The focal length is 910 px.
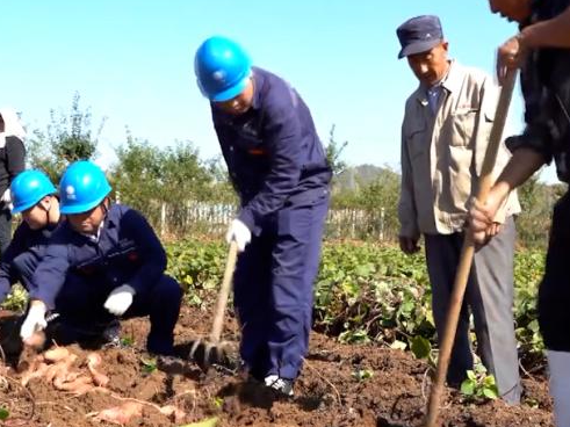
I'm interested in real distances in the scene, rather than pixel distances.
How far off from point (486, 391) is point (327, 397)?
0.70m

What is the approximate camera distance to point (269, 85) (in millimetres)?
4078

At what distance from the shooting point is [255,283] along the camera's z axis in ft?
14.8

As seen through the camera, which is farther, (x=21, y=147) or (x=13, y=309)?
(x=21, y=147)

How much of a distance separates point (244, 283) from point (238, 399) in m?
0.82

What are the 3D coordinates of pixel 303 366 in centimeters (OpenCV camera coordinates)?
(10, 80, 480)

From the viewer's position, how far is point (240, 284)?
178 inches

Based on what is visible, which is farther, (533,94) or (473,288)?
(473,288)

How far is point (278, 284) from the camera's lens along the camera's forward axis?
162 inches

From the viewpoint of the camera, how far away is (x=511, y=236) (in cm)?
412

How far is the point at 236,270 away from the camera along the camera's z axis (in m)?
4.55

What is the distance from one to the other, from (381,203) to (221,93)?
23769 mm

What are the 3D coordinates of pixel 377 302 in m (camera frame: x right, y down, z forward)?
(0.68, 0.65, 6.64)

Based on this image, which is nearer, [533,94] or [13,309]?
[533,94]

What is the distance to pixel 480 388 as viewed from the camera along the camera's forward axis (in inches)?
157

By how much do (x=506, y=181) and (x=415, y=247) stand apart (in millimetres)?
1686

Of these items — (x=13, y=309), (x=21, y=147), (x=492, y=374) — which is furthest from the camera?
(x=21, y=147)

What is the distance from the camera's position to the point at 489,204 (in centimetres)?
285

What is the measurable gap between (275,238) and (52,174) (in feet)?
61.0

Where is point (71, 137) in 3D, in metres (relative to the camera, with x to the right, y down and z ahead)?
(-5.75, -2.06, 25.21)

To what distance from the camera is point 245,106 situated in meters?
4.05

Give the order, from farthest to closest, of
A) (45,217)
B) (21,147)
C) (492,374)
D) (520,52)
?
1. (21,147)
2. (45,217)
3. (492,374)
4. (520,52)

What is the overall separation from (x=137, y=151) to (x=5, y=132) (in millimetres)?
21565
